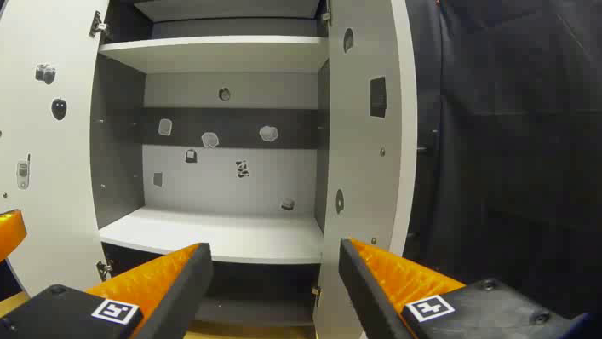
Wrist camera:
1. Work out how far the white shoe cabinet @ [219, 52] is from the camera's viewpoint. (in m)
0.48 metres
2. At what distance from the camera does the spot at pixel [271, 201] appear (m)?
0.76 metres
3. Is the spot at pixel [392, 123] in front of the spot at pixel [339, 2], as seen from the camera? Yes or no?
yes
